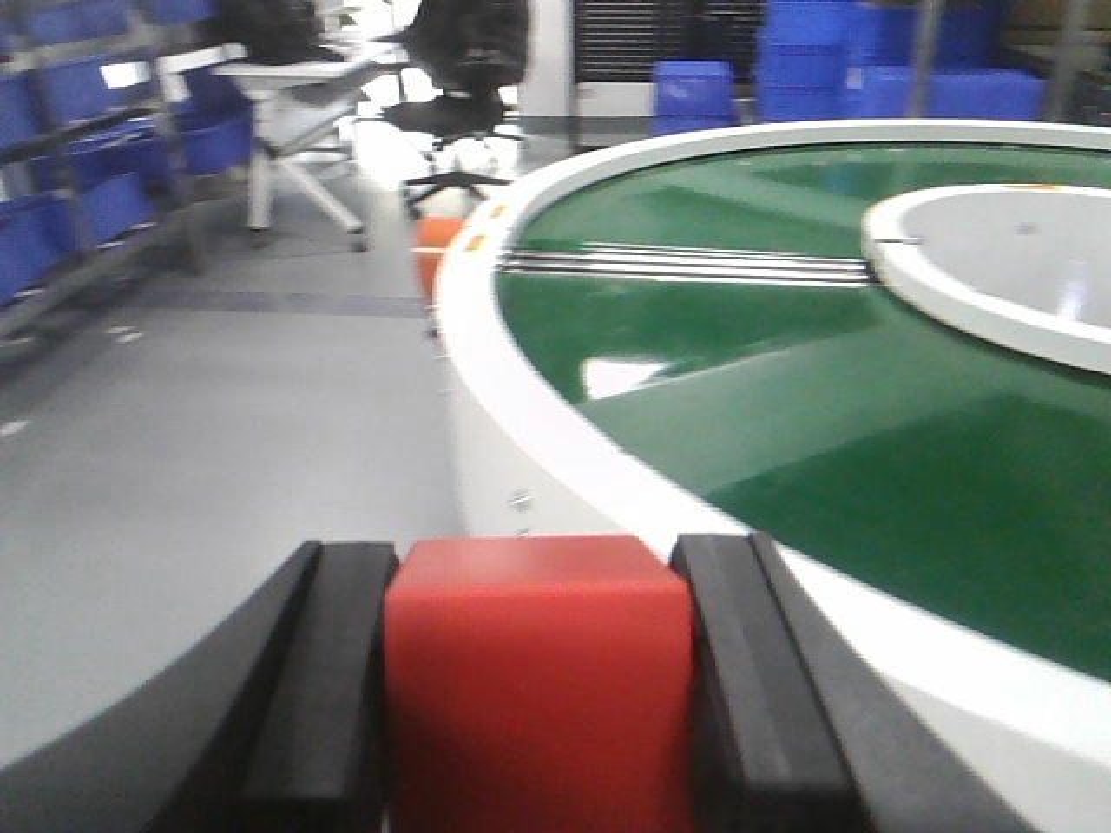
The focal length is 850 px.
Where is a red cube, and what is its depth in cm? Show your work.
Pixel: (535, 667)
Edge pixels: (386, 683), (691, 683)
Span in pixels = 691 - 386 = 305 px
Actual span ≈ 3.4 cm
Depth = focal length · actual span / span in pixels = 850 · 3.4 / 305 = 9.5 cm
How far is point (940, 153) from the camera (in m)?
1.694
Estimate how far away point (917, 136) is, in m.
1.790
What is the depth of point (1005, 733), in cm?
42.5
